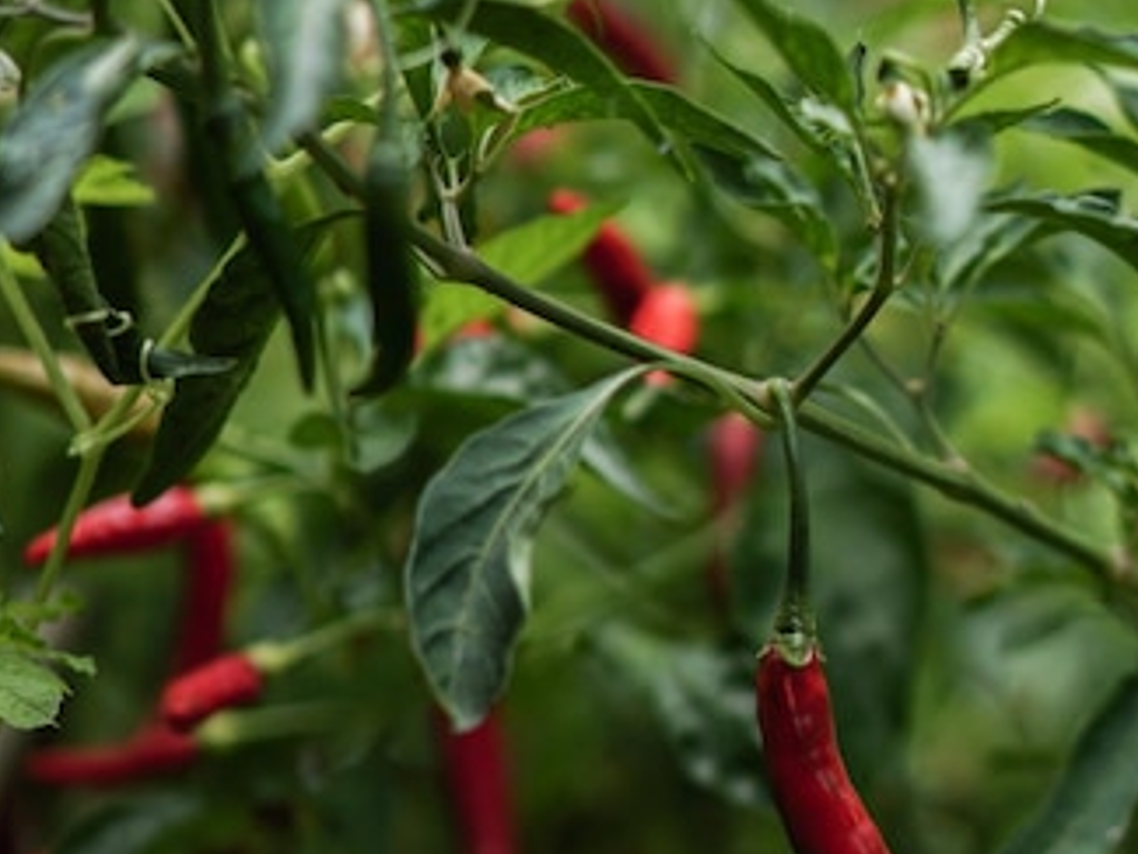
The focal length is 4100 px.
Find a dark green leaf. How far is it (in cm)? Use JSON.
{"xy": [491, 544], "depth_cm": 70.3}
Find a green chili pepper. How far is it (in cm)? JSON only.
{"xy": [264, 222], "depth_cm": 64.6}
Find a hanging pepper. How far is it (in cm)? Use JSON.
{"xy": [842, 810], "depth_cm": 72.9}
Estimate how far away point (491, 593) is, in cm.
69.8
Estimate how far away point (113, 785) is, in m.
0.96
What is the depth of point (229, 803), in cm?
94.8
